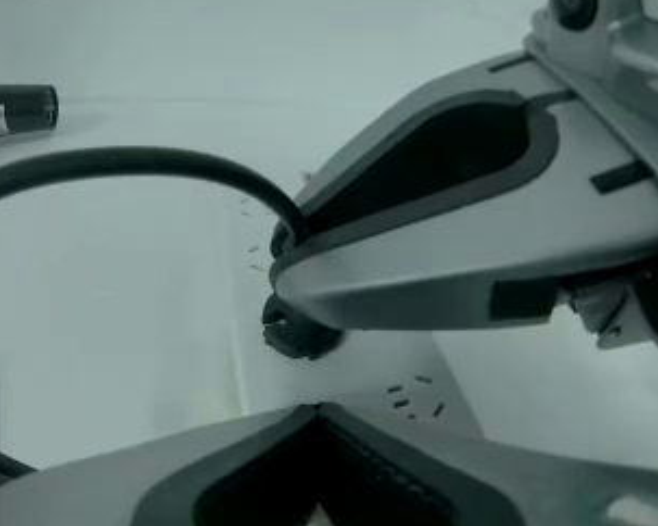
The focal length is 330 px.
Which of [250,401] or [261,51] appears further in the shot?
[261,51]

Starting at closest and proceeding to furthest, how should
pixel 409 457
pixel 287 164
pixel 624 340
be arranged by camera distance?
pixel 409 457
pixel 624 340
pixel 287 164

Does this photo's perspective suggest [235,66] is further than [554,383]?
Yes

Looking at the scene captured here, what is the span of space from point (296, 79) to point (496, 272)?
41.1 centimetres

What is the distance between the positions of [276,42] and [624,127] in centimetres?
40.0

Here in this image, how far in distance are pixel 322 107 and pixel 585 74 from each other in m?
0.388

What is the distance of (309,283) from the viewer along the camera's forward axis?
0.104 m

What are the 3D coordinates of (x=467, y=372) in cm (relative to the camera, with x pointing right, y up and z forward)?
(8.0, -6.4, 17.8)

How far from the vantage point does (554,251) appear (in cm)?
7.0

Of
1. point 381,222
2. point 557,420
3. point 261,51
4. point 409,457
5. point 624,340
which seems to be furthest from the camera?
point 261,51

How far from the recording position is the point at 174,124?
1.062 ft

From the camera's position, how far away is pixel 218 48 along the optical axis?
0.345 meters

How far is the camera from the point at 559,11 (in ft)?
0.269

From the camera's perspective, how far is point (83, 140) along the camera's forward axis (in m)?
0.273

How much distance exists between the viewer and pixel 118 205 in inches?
8.53

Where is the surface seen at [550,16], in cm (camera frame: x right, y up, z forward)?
(8.2, 8.9, 8.8)

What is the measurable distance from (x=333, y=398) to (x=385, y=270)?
6.3 centimetres

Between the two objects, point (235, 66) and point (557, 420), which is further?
point (235, 66)

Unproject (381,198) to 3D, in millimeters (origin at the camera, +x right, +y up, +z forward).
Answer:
(20, 24, 120)

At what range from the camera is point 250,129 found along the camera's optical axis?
1.117 feet

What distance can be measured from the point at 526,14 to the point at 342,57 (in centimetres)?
30.5

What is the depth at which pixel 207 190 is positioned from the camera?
247mm

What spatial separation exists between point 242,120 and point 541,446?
0.402m
